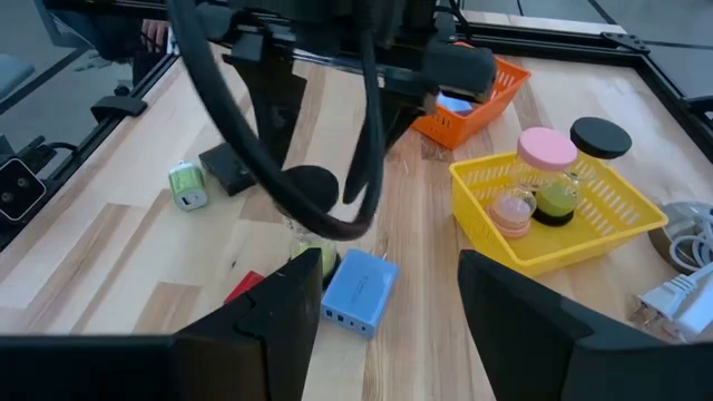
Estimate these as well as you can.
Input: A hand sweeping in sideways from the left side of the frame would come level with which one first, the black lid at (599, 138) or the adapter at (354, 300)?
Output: the adapter
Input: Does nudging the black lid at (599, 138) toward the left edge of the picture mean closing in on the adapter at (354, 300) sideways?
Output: yes
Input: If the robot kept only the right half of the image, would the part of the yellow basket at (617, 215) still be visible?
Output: yes
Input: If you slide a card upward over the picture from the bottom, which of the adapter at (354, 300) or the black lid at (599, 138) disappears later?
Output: the black lid
